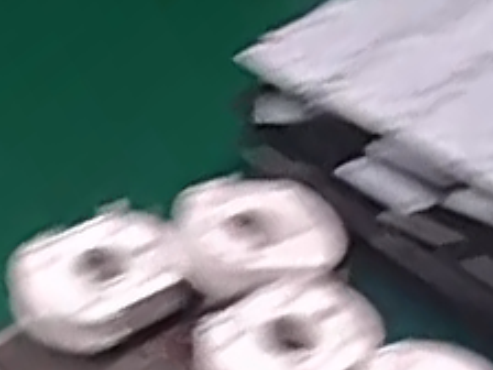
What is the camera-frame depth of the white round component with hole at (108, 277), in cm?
58.4
